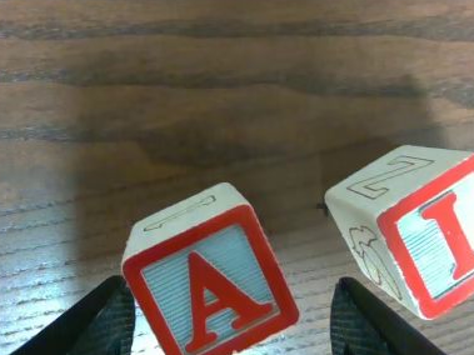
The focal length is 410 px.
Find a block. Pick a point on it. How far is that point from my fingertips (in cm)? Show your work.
Where the fingertips would meet: pixel (226, 298), depth: about 9.5 cm
Block: pixel (203, 273), depth: about 8.5 cm
Ahead = object depth - fingertip depth = 8.5 - 9.5 = -1.0 cm
Right of the fingertips: about -0.5 cm
Down from the fingertips: about -0.9 cm
Straight-line distance = sqrt(ahead^2 + right^2 + down^2) = sqrt((-1.0)^2 + (-0.5)^2 + (-0.9)^2) = 1.4 cm
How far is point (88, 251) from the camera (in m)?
0.110
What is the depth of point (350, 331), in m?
0.080
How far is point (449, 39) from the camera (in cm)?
12.2
